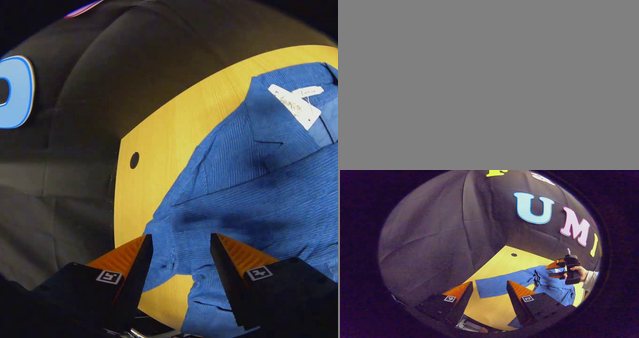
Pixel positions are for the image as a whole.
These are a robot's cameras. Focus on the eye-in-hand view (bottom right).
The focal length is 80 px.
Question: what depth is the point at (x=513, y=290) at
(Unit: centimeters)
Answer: Roughly 10.5 centimeters.

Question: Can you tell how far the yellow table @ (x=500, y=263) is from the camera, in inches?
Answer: Roughly 20.2 inches.

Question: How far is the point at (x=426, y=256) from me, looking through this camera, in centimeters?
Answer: Roughly 42.1 centimeters.

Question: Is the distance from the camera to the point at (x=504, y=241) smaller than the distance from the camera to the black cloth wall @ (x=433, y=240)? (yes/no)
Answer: No.

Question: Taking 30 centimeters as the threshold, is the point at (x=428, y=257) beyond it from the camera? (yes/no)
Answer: Yes.

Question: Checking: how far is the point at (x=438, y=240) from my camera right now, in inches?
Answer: Roughly 18.6 inches.

